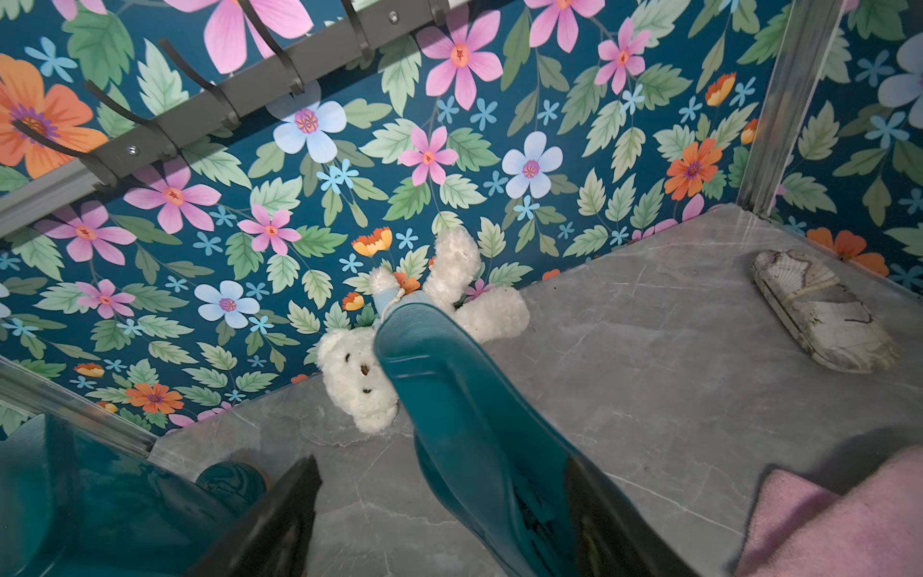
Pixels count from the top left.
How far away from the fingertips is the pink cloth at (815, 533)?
0.336 m
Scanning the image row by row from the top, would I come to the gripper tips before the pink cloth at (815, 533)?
yes
